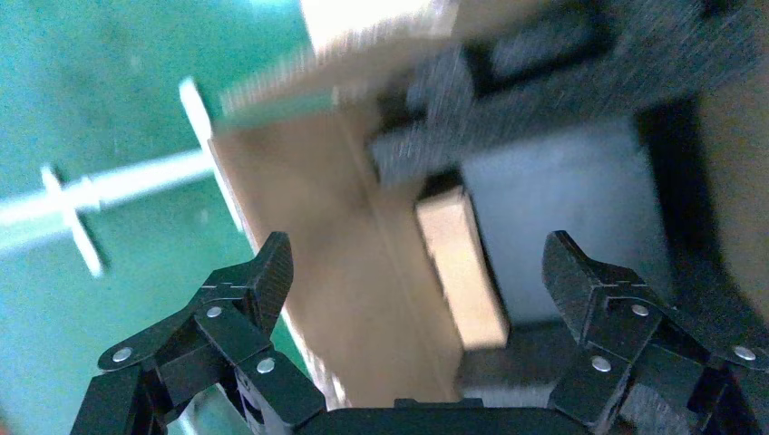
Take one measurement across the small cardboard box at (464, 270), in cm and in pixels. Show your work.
Real size: about 5.3 cm
Edges: (439, 279), (486, 264)
Size in the image = sqrt((486 - 439)^2 + (279 - 264)^2) = 49 px
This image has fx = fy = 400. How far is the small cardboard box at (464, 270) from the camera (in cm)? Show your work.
Distance from the camera = focal length * real size / size in the image = 400 * 5.3 / 49 = 43.3 cm
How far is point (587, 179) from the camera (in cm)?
37.5
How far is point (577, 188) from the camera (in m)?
0.381
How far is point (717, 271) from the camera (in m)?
0.407
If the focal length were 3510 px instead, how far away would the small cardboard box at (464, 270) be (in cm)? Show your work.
Distance from the camera = focal length * real size / size in the image = 3510 * 5.3 / 49 = 379.7 cm
